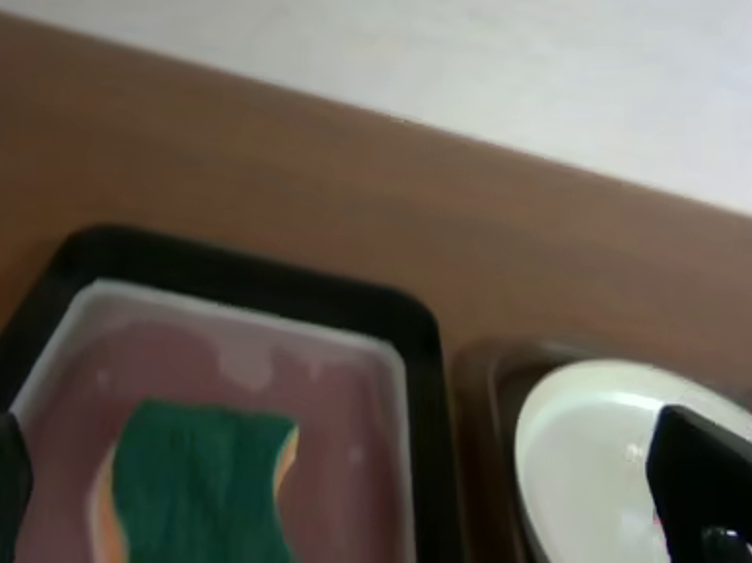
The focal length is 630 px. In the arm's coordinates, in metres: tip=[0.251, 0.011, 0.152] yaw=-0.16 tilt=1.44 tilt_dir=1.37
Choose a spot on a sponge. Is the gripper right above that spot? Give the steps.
Sponge: at (197, 463)
Spot straight below the gripper: below the image
Gap right in the image: about -0.020 m
Gap up in the image: about 0.083 m
Image right, in the arm's axes = (cos(yaw), sin(yaw)) = (cos(-0.16), sin(-0.16)) = (0.987, -0.159)
Image up, in the arm's axes = (-sin(yaw), cos(yaw)) = (0.159, 0.987)
Move = gap right * image right + gap up * image up = -0.020 * (0.987, -0.159) + 0.083 * (0.159, 0.987) = (-0.007, 0.085) m
Target = tip + move = (0.251, 0.011) + (-0.007, 0.085) = (0.244, 0.096) m
Length of the move = sqrt((-0.007)^2 + 0.085^2) = 0.085 m
Lined up (within 0.02 m)? 0.085 >= 0.02, so no
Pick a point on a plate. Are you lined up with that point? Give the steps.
Plate: at (595, 404)
Spot straight below the gripper: below the image
Gap right in the image: about 0.191 m
Gap up in the image: about 0.180 m
Image right, in the arm's axes = (cos(yaw), sin(yaw)) = (cos(-0.16), sin(-0.16)) = (0.987, -0.159)
Image up, in the arm's axes = (-sin(yaw), cos(yaw)) = (0.159, 0.987)
Move = gap right * image right + gap up * image up = 0.191 * (0.987, -0.159) + 0.180 * (0.159, 0.987) = (0.217, 0.147) m
Target = tip + move = (0.251, 0.011) + (0.217, 0.147) = (0.468, 0.158) m
Length of the move = sqrt(0.217^2 + 0.147^2) = 0.262 m
Lined up (within 0.02 m)? 0.262 >= 0.02, so no
